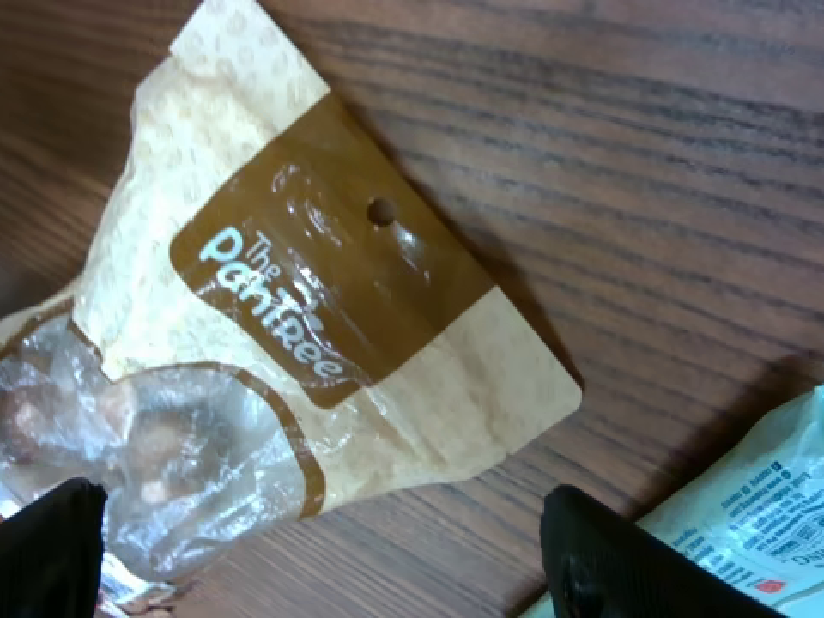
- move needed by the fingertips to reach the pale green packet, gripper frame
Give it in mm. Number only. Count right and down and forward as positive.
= 98, 23, 21
